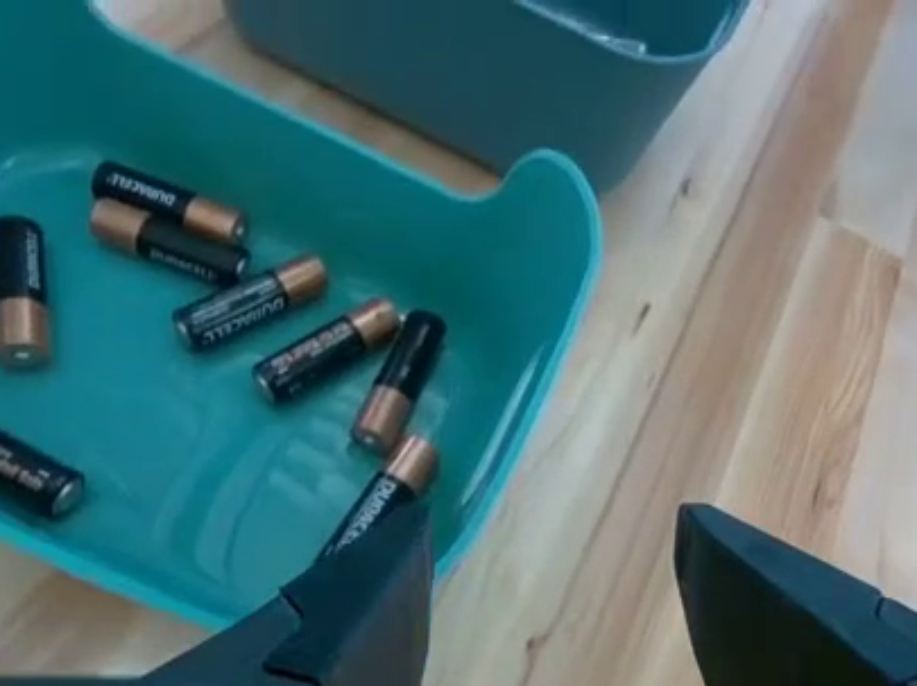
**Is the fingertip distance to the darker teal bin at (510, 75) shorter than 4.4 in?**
No.

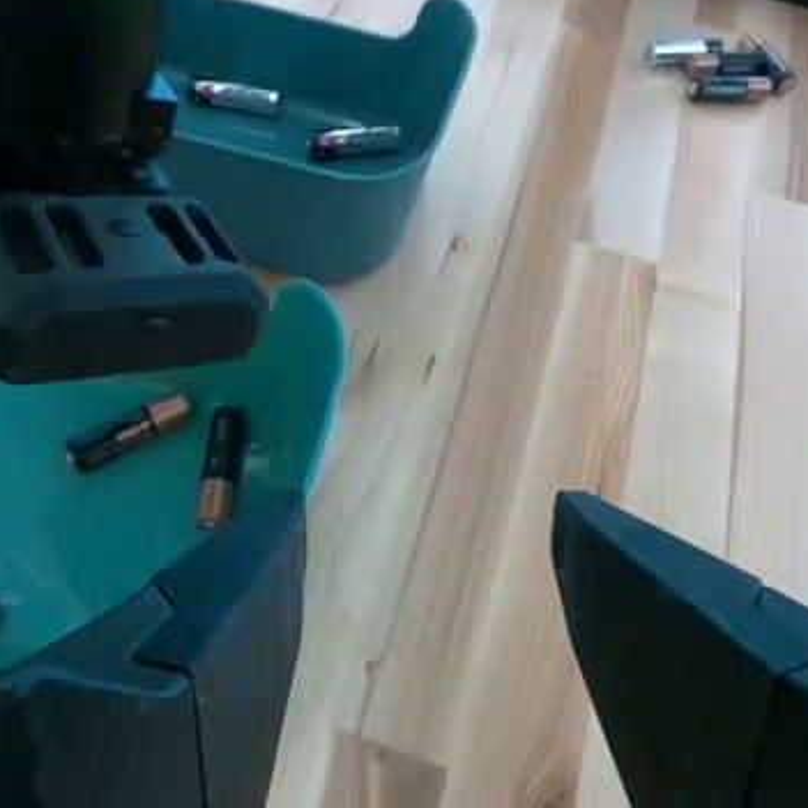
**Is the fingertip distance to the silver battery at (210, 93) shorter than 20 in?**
Yes.

